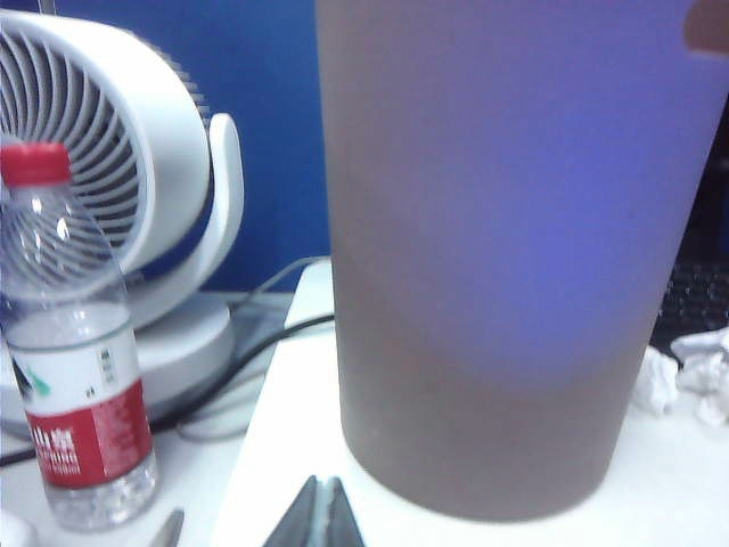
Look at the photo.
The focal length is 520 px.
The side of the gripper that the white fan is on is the left.
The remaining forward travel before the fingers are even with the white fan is 11.2 in.
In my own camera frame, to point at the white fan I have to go up.
